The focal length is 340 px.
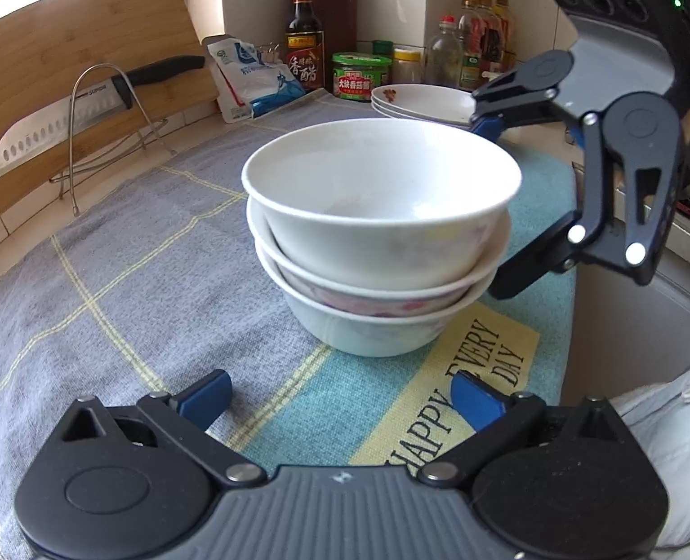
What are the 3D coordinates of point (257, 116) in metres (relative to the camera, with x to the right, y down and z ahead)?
(-0.134, -0.255, 0.464)

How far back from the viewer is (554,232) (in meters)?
0.119

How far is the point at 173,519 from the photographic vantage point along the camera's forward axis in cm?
3.9

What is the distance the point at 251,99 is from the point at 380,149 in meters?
0.386

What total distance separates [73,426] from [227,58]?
21.59 inches

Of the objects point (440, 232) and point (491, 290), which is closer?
point (440, 232)

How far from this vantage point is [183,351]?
0.526 ft

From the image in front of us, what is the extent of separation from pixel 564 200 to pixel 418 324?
11.55 inches

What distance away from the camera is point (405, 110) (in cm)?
33.5

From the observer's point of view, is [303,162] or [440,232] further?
[303,162]

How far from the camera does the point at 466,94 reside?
0.428m

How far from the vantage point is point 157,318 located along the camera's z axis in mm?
179

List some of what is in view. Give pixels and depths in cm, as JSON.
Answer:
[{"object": "bag", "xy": [251, 83], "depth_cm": 44.5}]

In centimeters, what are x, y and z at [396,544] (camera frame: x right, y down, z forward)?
(0.8, 4.0, 3.8)

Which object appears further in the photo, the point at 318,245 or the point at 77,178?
the point at 77,178

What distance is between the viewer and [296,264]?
112mm

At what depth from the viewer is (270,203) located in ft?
0.317

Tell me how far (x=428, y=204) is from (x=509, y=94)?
10.8cm
